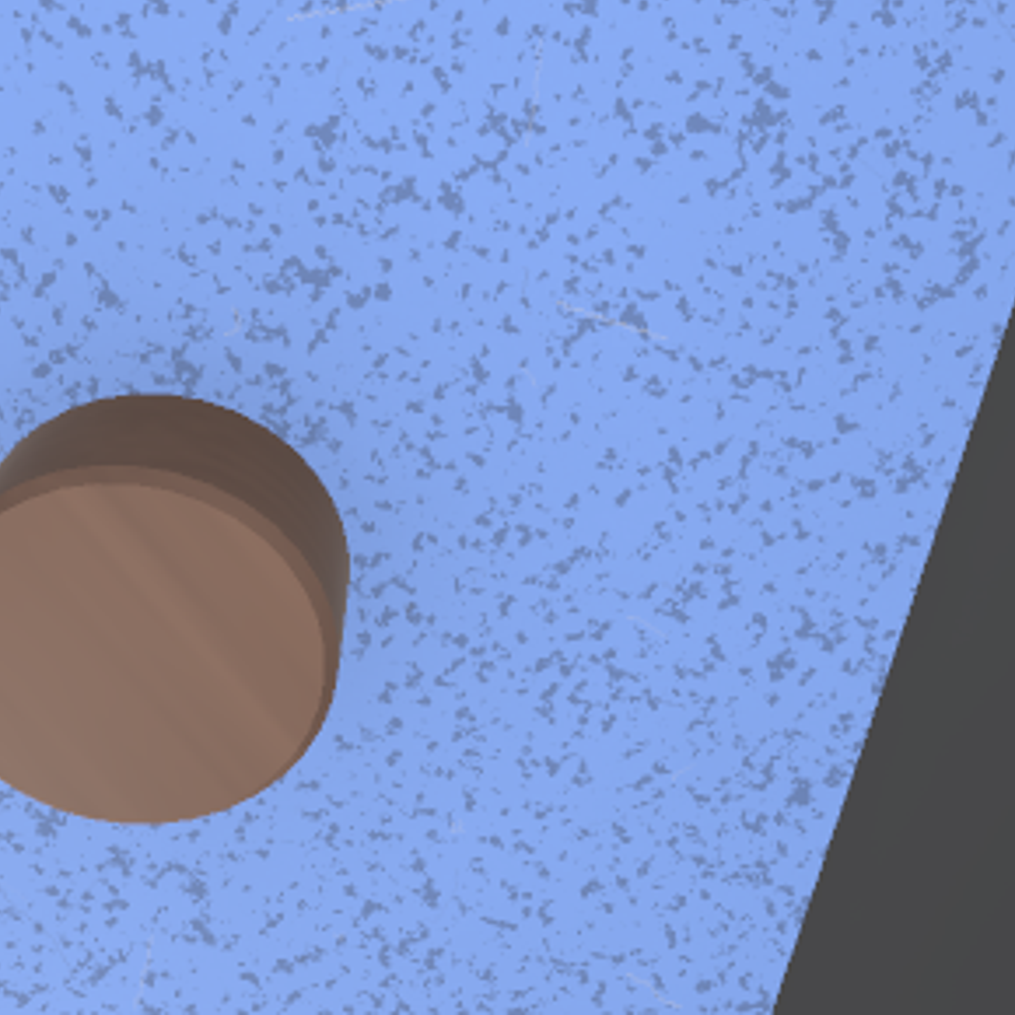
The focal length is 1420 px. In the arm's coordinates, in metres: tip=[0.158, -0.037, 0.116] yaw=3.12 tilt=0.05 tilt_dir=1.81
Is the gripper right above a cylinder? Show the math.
Cylinder: pixel (141, 610)
Going straight down, the gripper lands at: (478, 491)
Error right in the picture ≈ -0.039 m
Error up in the picture ≈ -0.002 m
Picture right, in the arm's axes = (cos(yaw), sin(yaw)) = (cos(3.12), sin(3.12)) = (-1.000, 0.022)
Picture up, in the arm's axes = (-sin(yaw), cos(yaw)) = (-0.022, -1.000)
Move = error right × picture right + error up × picture up = -0.039 × (-1.000, 0.022) + (-0.002) × (-0.022, -1.000) = (0.039, 0.001) m
Target = tip + move = (0.158, -0.037) + (0.039, 0.001) = (0.197, -0.036) m
Distance to move = √(0.039² + 0.001²) = 0.039 m
Lined up (within 0.02 m)? 0.039 ≥ 0.02, so no
